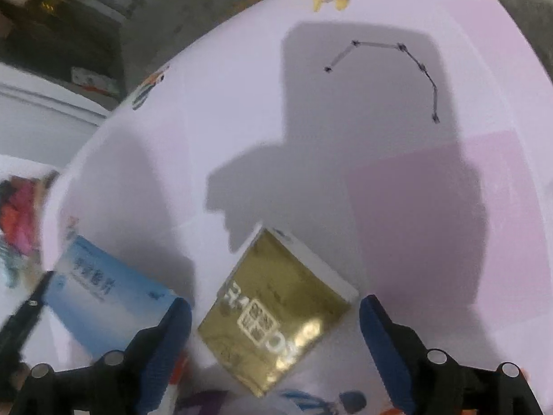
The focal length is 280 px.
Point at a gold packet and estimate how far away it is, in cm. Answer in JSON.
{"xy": [280, 299], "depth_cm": 10.2}
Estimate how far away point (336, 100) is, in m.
0.11
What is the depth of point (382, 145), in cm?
9.9
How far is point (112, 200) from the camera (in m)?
0.18
